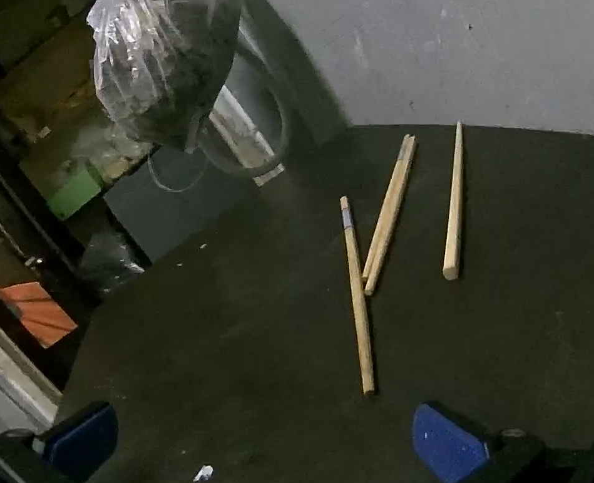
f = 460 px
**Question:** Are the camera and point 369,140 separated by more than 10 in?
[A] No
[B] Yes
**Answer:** B

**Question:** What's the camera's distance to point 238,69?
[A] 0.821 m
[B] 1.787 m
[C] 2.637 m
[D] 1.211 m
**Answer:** A

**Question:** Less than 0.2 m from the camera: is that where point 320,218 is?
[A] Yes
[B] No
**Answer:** B

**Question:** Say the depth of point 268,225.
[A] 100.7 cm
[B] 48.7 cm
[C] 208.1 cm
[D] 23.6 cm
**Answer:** B

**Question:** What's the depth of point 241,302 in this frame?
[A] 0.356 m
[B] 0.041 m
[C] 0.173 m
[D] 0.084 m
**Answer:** A

